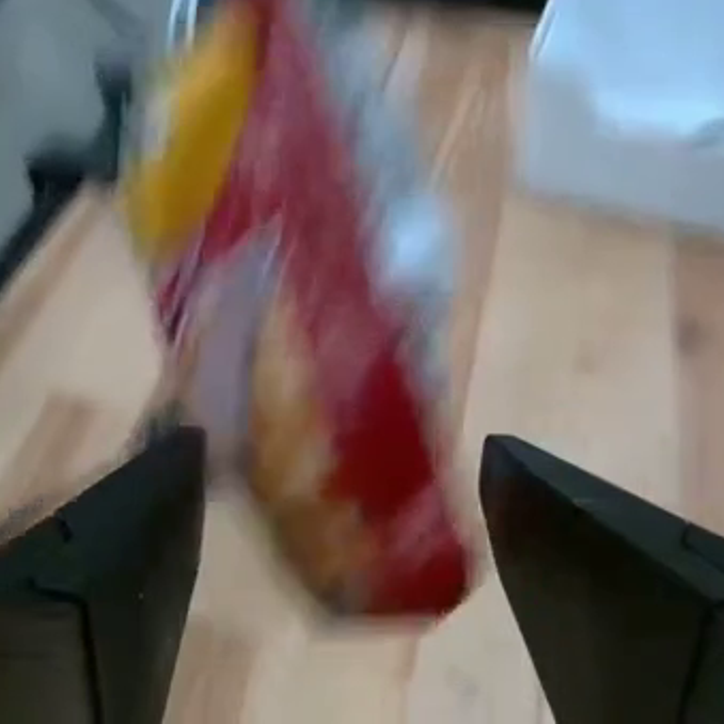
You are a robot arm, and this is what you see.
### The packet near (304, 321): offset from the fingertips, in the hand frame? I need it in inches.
0 in to the left, 1 in up, 0 in back

